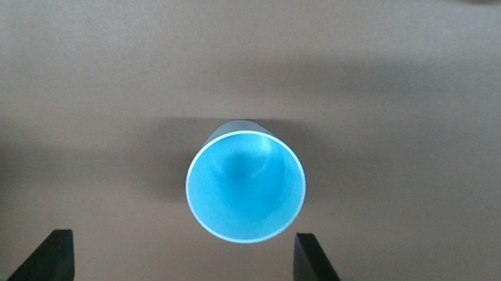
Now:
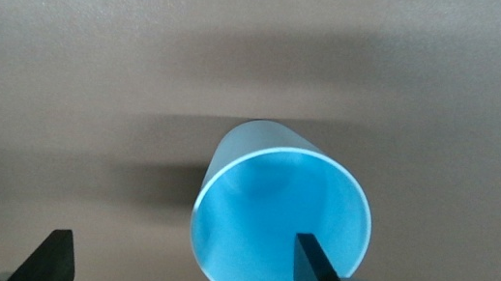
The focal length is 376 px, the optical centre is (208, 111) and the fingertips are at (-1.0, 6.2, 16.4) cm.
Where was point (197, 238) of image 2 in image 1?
[191, 198]
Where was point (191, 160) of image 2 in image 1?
[190, 151]
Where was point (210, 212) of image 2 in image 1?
[202, 183]
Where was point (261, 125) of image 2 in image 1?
[239, 122]
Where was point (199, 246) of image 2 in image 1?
[193, 204]
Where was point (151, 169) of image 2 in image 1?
[160, 158]
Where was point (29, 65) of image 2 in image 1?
[71, 82]
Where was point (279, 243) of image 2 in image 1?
[251, 207]
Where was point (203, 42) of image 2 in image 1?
[197, 65]
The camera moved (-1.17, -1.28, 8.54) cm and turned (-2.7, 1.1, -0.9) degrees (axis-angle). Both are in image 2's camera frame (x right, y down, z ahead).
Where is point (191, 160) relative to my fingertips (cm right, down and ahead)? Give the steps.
In image 1: (190, 151)
Lens distortion: small
Corrected for the turn = (190, 151) rotated by (2.7, -1.1, 0.9) degrees = (182, 133)
Parallax in y = 133 − 160 = -27 px
Pixels from centre = 133 − 111 = 22 px
Depth = (focal length × move down − pixels from centre × move ahead) / parallax = (376 × (-1.28) − 22 × 8.54) / (-27) = (-481.28 − 187.88) / (-27) = -669.16 / (-27) = 24.8 cm
Right of the camera = (x − centre x) × depth / focal length = (191 − 208) × 24.8 / 376 = -1.1 cm
Down from the camera = (y − centre y) × depth / focal length = (160 − 111) × 24.8 / 376 = 3.2 cm
Offset = (right, down, depth) − fingertips = (-1.1, 3.2, 24.8) − (-1.0, 6.2, 16.4) = (-0.1, -3.0, 8.4) cm
Would the fingertips close on that exact spot? no
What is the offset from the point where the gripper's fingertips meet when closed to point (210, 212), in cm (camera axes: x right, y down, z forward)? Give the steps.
In image 1: (202, 183)
Lens distortion: small
Corrected for the turn = (202, 183) rotated by (2.7, -1.1, 0.9) degrees = (194, 165)
Parallax in y = 165 − 212 = -47 px
Pixels from centre = 165 − 111 = 54 px
Depth = (focal length × move down − pixels from centre × move ahead) / parallax = (376 × (-1.28) − 54 × 8.54) / (-47) = (-481.28 − 461.16) / (-47) = -942.44 / (-47) = 20.1 cm
Right of the camera = (x − centre x) × depth / focal length = (210 − 208) × 20.1 / 376 = 0.1 cm
Down from the camera = (y − centre y) × depth / focal length = (212 − 111) × 20.1 / 376 = 5.4 cm
Offset = (right, down, depth) − fingertips = (0.1, 5.4, 20.1) − (-1.0, 6.2, 16.4) = (1.1, -0.8, 3.7) cm
Would the fingertips close on that exact spot? no
